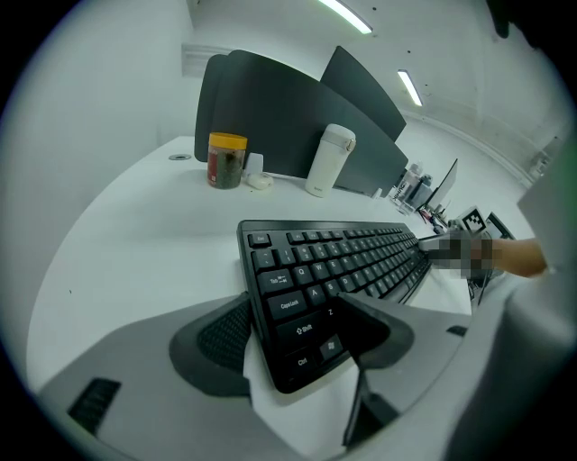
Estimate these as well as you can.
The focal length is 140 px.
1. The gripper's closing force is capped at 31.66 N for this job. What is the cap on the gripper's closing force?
The closing force is capped at 31.66 N.
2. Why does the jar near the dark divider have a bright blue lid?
The jar's lid is actually yellow-orange, not blue.
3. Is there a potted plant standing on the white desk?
No, there is no potted plant to be seen on the desk.
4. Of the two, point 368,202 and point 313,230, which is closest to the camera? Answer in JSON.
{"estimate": "point 313,230"}
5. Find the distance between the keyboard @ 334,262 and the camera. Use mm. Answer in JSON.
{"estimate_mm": 124}
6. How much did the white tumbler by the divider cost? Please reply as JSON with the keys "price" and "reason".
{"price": null, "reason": "The photo doesn't show what the tumbler cost."}
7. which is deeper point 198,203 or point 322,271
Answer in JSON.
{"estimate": "point 198,203"}
